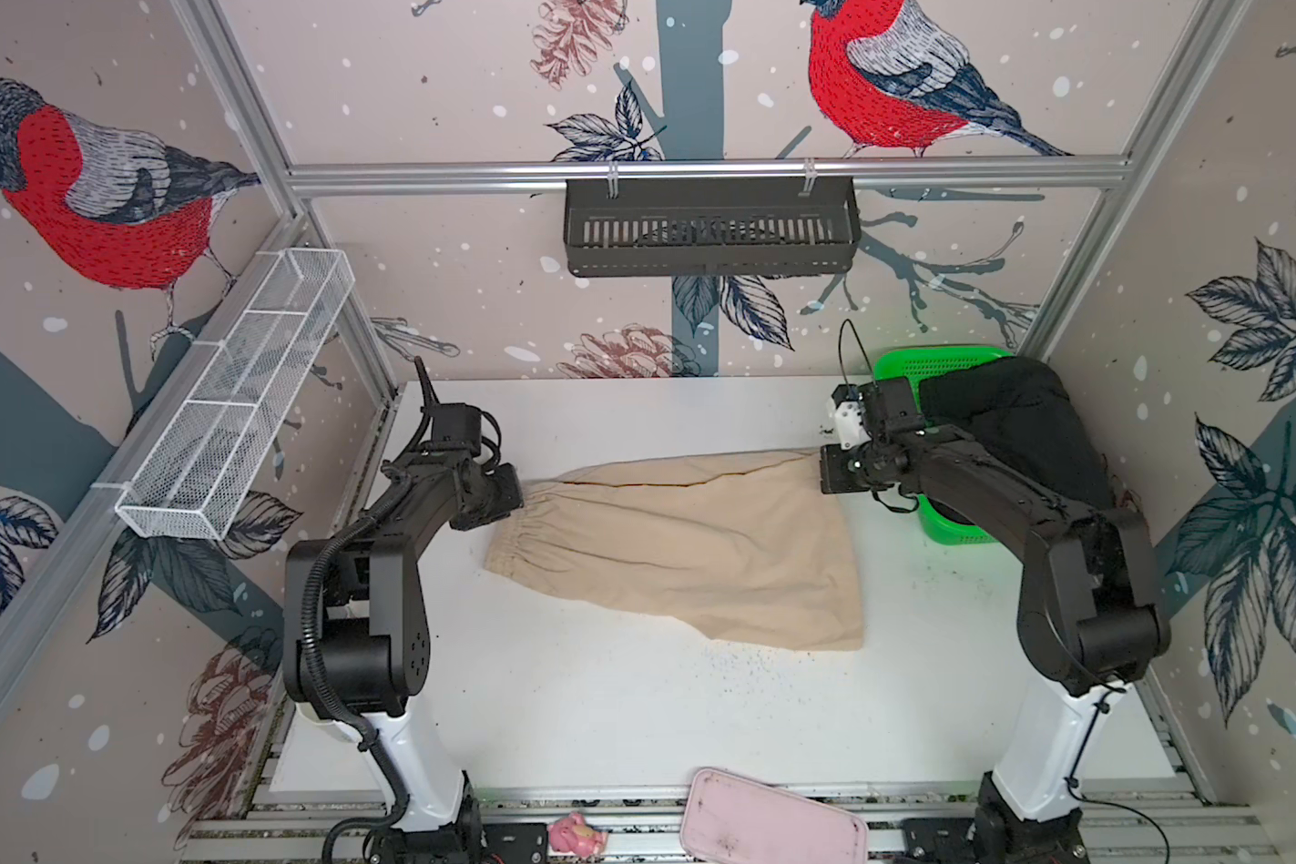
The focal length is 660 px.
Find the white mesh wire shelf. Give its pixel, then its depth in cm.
(195, 478), 71.1 cm
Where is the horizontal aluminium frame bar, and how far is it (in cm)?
(586, 176), 93.7 cm
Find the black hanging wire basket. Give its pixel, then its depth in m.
(642, 226), 0.953 m
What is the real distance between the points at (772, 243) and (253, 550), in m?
0.882
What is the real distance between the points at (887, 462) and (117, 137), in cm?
88.7
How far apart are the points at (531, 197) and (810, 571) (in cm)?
69.0
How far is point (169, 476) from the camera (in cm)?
69.6
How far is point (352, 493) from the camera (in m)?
1.140
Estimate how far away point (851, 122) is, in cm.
92.2
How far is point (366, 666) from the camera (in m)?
0.500
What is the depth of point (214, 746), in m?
0.809
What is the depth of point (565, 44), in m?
0.845
